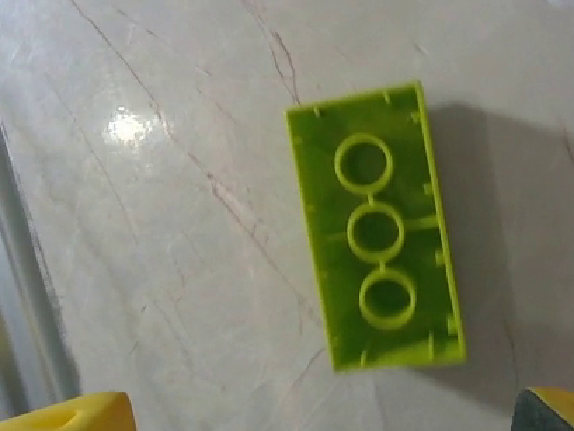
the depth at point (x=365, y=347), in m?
0.132 m
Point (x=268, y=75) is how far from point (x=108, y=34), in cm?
4.9 cm
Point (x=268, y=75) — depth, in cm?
15.0 cm
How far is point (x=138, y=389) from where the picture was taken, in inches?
6.7 in
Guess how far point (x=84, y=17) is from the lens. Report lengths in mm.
161 mm
